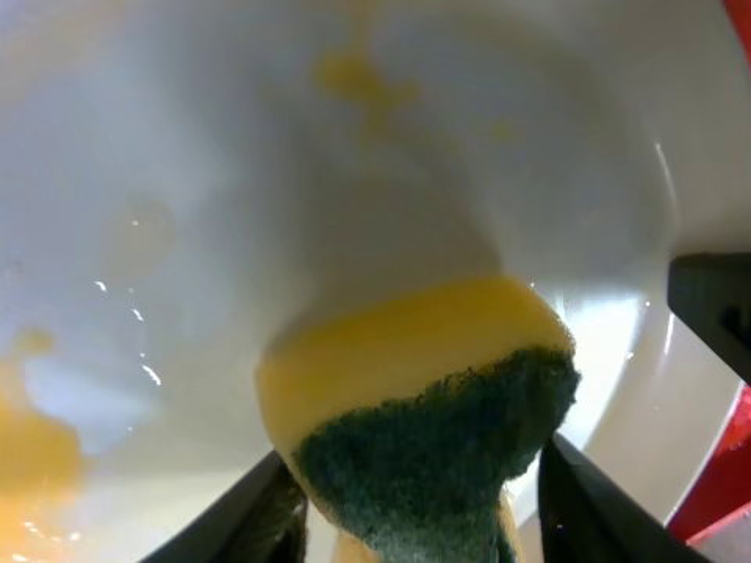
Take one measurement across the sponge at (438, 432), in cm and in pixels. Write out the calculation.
Real span ≈ 4.7 cm
Edge pixels: (296, 478), (576, 388)
Span in the image = √((576 − 296)² + (478 − 388)²) = 294 px
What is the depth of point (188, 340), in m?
0.091
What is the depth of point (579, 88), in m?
0.098
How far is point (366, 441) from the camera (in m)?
0.072
